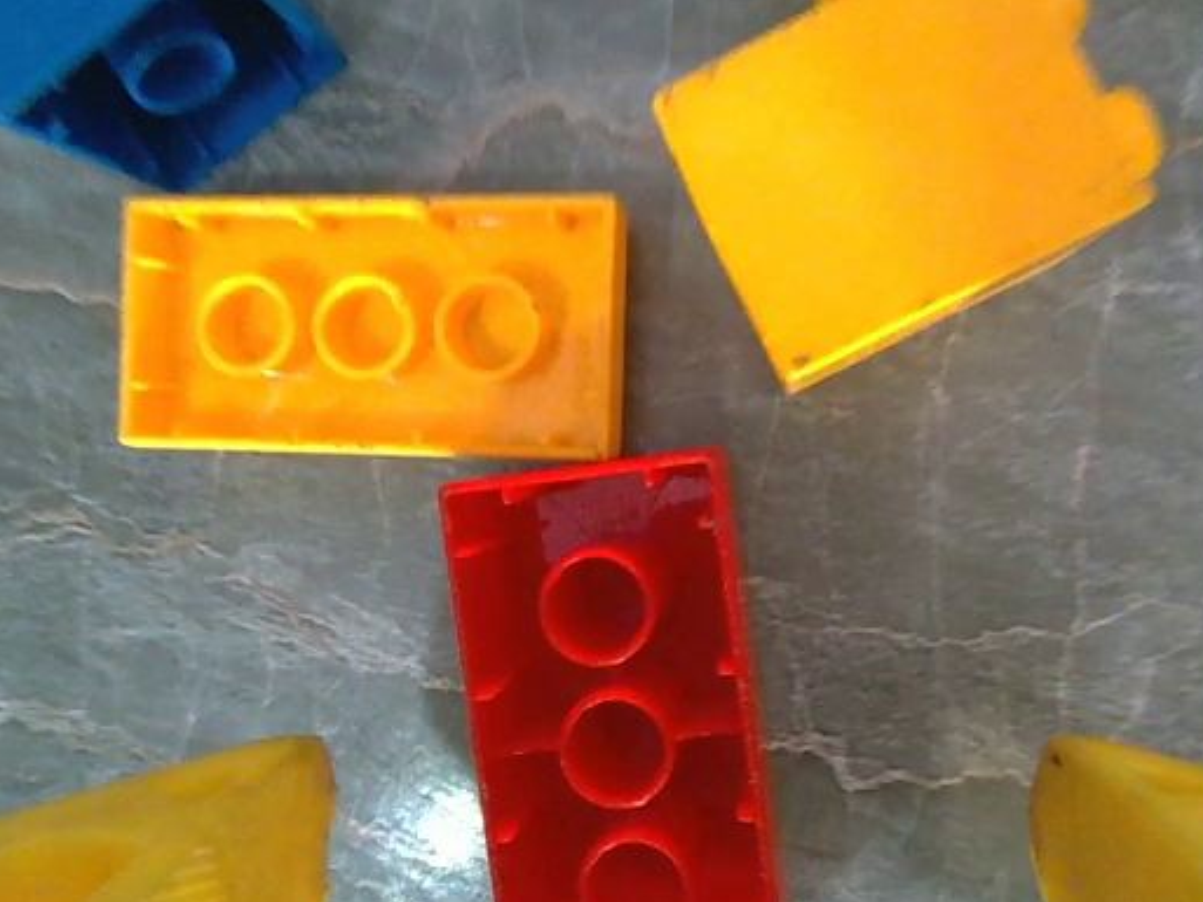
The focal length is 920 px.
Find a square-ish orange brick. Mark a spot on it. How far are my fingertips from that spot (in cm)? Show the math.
Where the fingertips would meet: at (686, 781), depth ≈ 9.3 cm
Square-ish orange brick: at (906, 151), depth ≈ 8.8 cm
Ahead = object depth − fingertip depth = 8.8 − 9.3 = -0.5 cm
Right of the fingertips ≈ 2.1 cm
Down from the fingertips ≈ -6.3 cm
Total distance = √(ahead² + right² + down²) = √((-0.5)² + 2.1² + (-6.3)²) = 6.7 cm
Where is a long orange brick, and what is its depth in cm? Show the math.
Position in the image: (369, 322)
Edge pixels: (123, 326), (622, 326)
Size in the image = 622 − 123 = 499 px
Physical size ≈ 6.4 cm
Distance = focal length × physical size ÷ size in the image = 920 × 6.4 ÷ 499 = 11.8 cm
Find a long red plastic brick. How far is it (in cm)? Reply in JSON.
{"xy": [617, 786], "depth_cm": 10.3}
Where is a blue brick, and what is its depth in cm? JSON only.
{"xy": [123, 24], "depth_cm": 9.8}
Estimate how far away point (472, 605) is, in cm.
10.3
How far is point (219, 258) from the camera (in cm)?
11.9
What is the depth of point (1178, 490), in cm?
11.4
